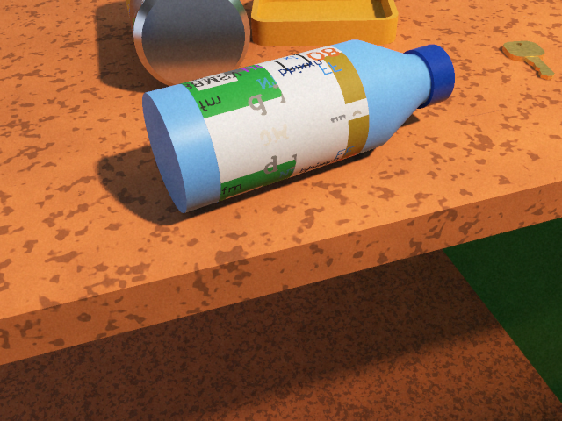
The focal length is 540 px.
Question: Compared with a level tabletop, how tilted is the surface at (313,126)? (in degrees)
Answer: 70

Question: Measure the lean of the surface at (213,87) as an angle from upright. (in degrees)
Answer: 85

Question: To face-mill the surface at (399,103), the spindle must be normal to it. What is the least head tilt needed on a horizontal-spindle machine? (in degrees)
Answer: 14

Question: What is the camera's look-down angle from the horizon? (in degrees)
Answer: 41

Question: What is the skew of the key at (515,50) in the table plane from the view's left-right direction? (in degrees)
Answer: 85

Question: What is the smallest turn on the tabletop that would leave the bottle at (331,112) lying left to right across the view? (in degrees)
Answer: 27

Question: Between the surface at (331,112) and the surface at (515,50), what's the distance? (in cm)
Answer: 19

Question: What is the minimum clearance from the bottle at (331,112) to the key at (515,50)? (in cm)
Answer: 9

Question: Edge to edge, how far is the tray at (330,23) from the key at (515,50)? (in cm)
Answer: 7

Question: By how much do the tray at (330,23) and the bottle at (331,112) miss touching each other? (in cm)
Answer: 8

